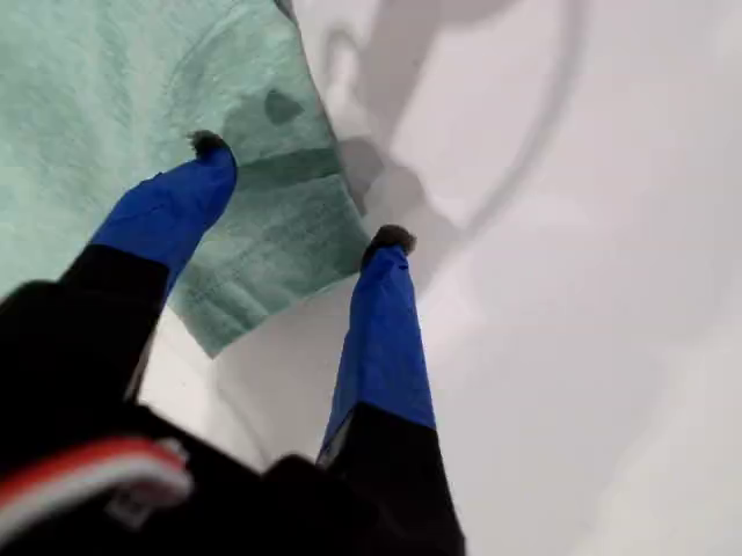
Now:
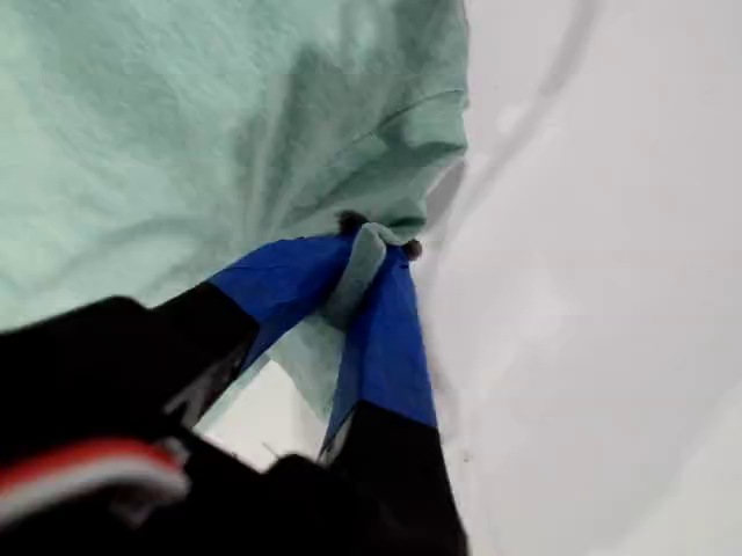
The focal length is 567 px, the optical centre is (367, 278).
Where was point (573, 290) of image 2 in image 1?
[452, 274]
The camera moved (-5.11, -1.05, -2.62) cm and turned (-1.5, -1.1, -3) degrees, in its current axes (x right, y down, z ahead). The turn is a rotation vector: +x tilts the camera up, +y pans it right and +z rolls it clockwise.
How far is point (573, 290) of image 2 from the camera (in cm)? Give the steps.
In image 1: (452, 274)
Lens distortion: small
Without the rotation = (452, 274) rotated by (1.5, 1.1, 3) degrees = (464, 264)
Shift in x = 464 - 573 = -109 px
Pixels from centre = 464 - 367 = 97 px
Depth = (focal length × move right - pixels from centre × move ahead) / shift = (567 × (-5.11) - 97 × (-2.62)) / (-109) = (-2897.37 - (-254.14)) / (-109) = -2643.23 / (-109) = 24.2 cm
